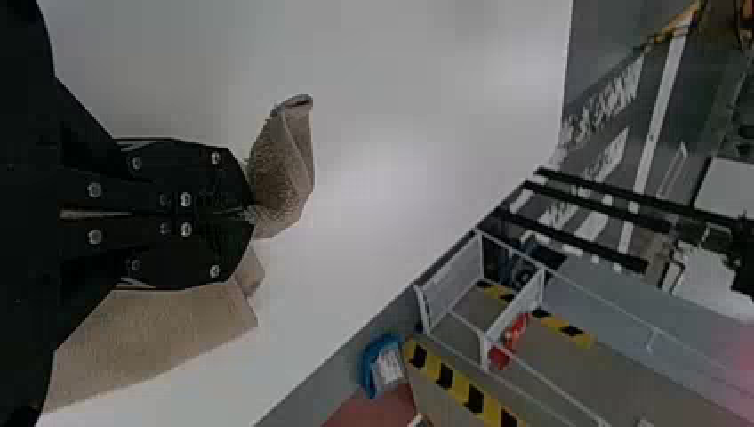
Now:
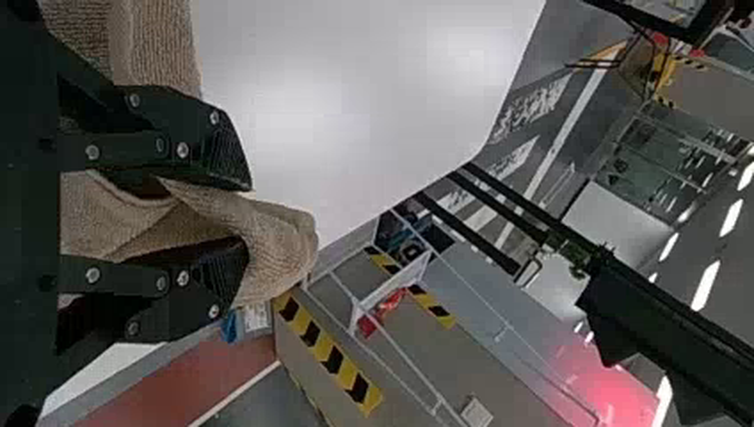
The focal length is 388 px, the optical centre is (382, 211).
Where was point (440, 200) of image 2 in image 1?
[539, 218]
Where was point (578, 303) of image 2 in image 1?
[735, 286]
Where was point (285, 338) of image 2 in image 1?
[421, 386]
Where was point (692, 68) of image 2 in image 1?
out of view
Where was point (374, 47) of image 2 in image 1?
[440, 88]
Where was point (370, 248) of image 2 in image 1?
[482, 282]
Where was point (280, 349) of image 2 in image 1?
[418, 400]
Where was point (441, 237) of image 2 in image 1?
[554, 256]
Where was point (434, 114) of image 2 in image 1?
[502, 125]
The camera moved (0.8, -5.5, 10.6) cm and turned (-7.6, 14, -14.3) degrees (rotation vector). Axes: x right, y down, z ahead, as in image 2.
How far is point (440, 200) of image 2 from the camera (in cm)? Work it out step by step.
Same point in image 1: (539, 218)
Lens distortion: small
Without the rotation = (539, 218) rotated by (7.6, -14, 14.3) degrees = (438, 193)
Parallax in y = 193 - 200 = -7 px, too small to triangulate
Depth by eye ≈ 307.2 cm
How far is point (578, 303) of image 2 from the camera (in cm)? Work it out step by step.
Same point in image 1: (735, 286)
Lens distortion: small
Without the rotation = (735, 286) rotated by (7.6, -14, 14.3) degrees = (568, 286)
Parallax in y = 286 - 303 = -17 px
Pixels from centre = 286 - 211 = 75 px
Depth = (focal length × move down - pixels from centre × move ahead) / parallax = (388 × (-5.5) - 75 × 10.6) / (-17) = (-2134 - 795) / (-17) = -2929 / (-17) = 172.3 cm
